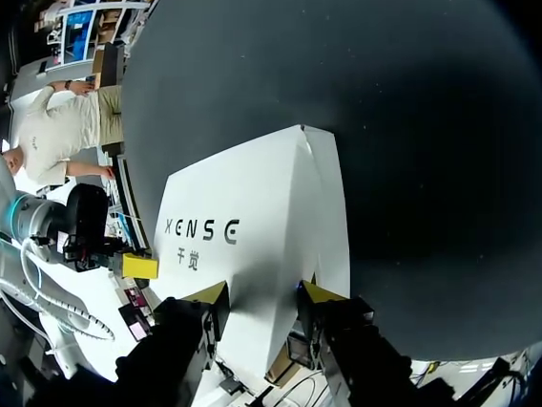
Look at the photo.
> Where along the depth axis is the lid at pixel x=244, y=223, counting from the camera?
11.4 cm
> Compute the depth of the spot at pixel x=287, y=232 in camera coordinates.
9.7 cm
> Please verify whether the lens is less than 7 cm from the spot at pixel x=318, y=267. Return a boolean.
false
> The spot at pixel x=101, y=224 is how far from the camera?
21.2 cm
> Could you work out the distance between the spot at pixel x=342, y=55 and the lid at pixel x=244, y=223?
13.4 cm
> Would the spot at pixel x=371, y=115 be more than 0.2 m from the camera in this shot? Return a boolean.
false
